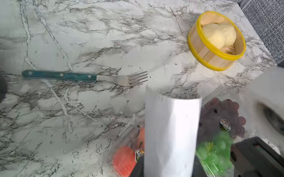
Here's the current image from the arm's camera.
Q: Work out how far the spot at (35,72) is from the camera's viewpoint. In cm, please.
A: Looks like 29.8 cm.
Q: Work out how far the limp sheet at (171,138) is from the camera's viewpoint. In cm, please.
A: Looks like 6.6 cm.
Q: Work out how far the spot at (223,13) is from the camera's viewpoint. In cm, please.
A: Looks like 54.1 cm.
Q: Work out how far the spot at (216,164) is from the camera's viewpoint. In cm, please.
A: Looks like 25.1 cm.
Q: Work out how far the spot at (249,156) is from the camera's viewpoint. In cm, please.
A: Looks like 9.7 cm.
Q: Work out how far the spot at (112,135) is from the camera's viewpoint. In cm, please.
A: Looks like 29.1 cm.
